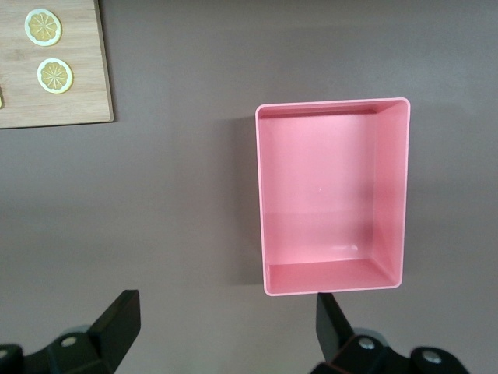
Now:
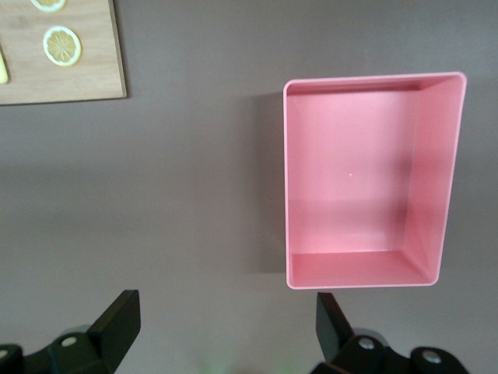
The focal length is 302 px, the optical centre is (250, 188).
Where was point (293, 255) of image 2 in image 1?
[270, 265]
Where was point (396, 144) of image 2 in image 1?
[359, 161]
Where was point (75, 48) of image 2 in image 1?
[67, 77]
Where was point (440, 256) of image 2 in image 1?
[401, 260]
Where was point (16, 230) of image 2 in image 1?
[0, 249]
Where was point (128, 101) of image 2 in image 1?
[115, 125]
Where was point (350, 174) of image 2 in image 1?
[320, 189]
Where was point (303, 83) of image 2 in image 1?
[273, 107]
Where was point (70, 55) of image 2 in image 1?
[62, 84]
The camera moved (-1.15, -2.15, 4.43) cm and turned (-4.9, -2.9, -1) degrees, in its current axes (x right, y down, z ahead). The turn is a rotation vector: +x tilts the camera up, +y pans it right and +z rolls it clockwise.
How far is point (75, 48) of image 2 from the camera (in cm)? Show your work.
Same point in image 1: (67, 77)
Lens distortion: small
With the camera's turn undone = (67, 77) rotated by (4.9, 2.9, 1) degrees = (83, 47)
Parallax in x = 83 - 75 = 8 px, too small to triangulate
Depth ≈ 48.1 cm
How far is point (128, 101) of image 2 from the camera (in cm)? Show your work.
Same point in image 1: (115, 125)
Lens distortion: small
With the camera's turn undone = (115, 125) rotated by (4.9, 2.9, 1) degrees = (132, 97)
Parallax in x = 132 - 128 = 4 px, too small to triangulate
Depth ≈ 51.3 cm
